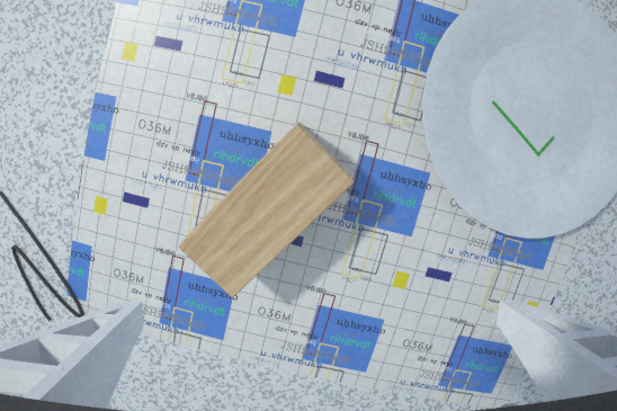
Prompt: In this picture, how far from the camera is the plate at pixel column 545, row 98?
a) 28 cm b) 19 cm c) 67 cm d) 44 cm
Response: d)

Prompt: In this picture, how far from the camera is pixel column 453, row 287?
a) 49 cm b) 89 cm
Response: a)

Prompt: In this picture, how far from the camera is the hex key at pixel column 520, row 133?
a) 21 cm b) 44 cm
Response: b)

